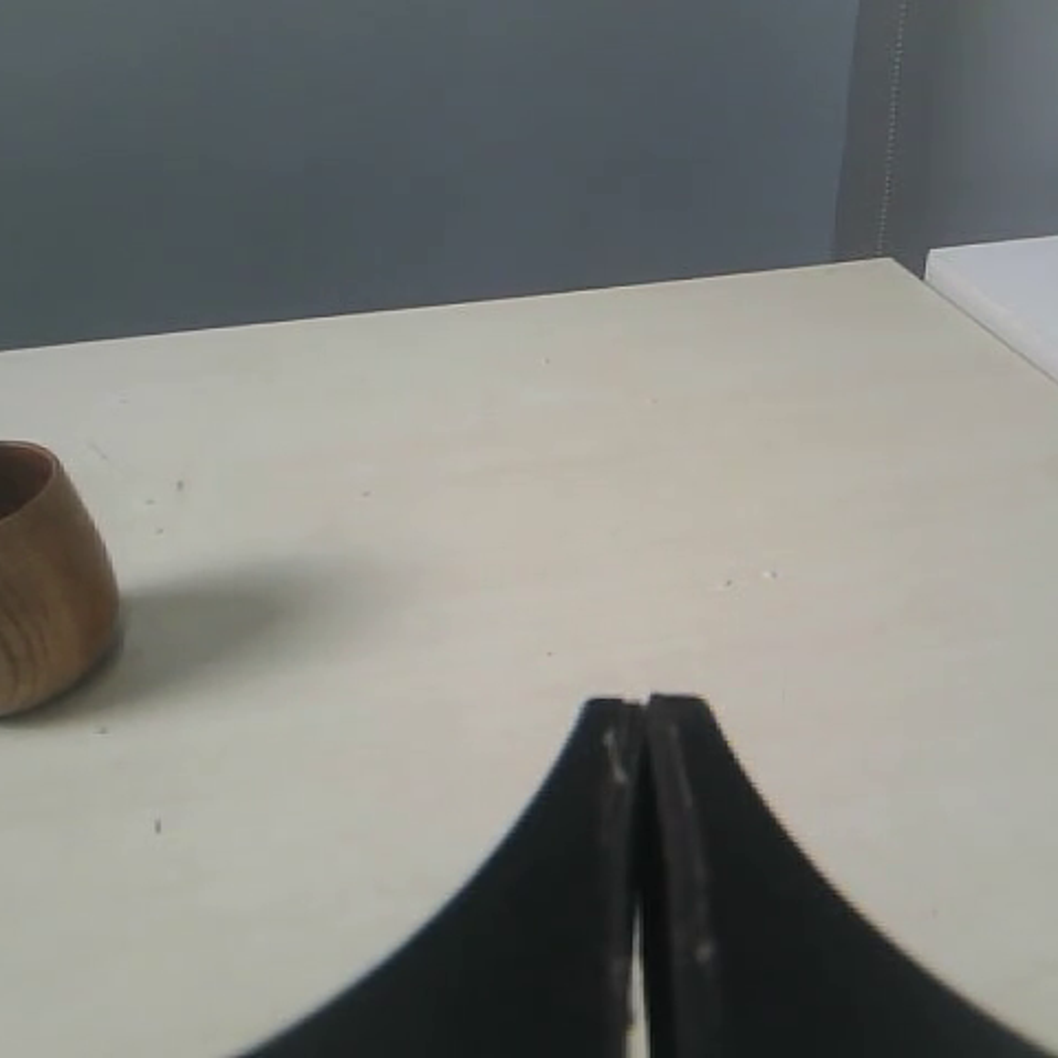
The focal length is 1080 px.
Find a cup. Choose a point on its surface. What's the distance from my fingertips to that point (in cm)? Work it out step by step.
Where the fingertips would meet: at (649, 773), depth ≈ 12.0 cm
Cup: at (23, 578), depth ≈ 34.5 cm
Ahead = object depth - fingertip depth = 34.5 - 12.0 = 22.5 cm
Right of the fingertips ≈ -19.8 cm
Down from the fingertips ≈ -0.2 cm
Distance = √(ahead² + right² + down²) = √(22.5² + (-19.8)² + (-0.2)²) = 30.0 cm
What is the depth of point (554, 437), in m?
0.530
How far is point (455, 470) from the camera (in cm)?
50.4
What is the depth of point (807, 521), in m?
0.467
